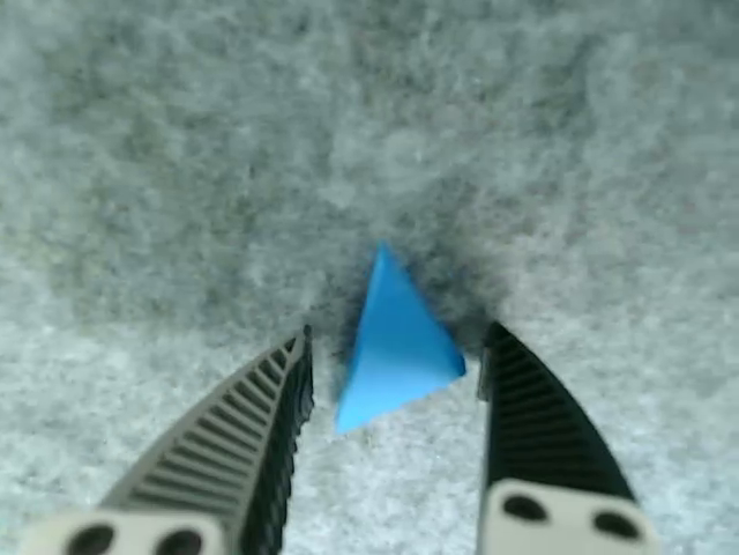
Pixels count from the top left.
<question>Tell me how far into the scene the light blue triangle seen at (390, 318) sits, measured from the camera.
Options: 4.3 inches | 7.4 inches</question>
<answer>4.3 inches</answer>
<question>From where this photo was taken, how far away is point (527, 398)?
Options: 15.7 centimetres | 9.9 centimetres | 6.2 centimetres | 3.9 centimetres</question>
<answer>9.9 centimetres</answer>
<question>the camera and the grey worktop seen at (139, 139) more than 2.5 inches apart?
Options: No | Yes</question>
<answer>Yes</answer>
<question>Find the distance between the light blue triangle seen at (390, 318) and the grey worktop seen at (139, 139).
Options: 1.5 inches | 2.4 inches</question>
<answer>2.4 inches</answer>
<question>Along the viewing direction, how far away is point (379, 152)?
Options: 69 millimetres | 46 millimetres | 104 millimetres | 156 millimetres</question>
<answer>104 millimetres</answer>
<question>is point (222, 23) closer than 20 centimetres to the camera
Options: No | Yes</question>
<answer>Yes</answer>
